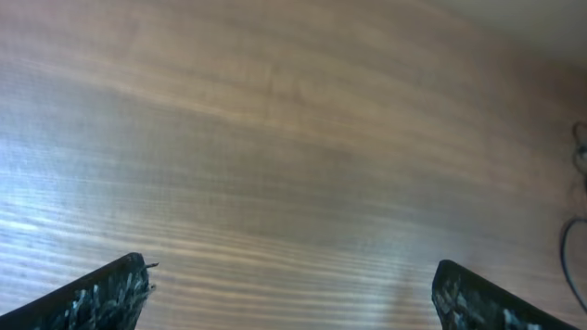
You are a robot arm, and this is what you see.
The camera sees the spot at [538, 127] at a depth of 56.7 cm.
The range from the camera to the spot at [498, 264] is 39.8 cm.
Relative to the camera, the spot at [427, 228] sits at a depth of 37.7 cm.
From where the picture was taken, the spot at [181, 218] is about 28.0 cm away.
